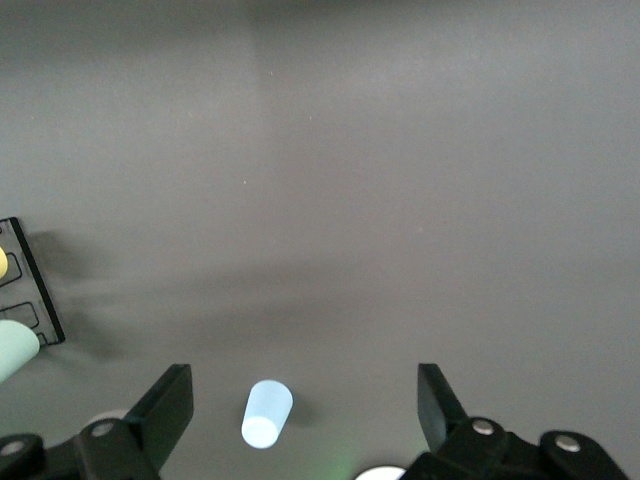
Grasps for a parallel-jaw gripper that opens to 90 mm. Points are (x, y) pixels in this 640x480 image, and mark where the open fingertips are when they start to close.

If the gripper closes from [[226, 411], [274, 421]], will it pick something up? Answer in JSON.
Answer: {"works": false, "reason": "finger_hits_object"}

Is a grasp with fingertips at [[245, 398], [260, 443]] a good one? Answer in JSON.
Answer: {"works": true}

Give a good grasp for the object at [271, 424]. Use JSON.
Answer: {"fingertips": [[239, 410], [288, 425]]}

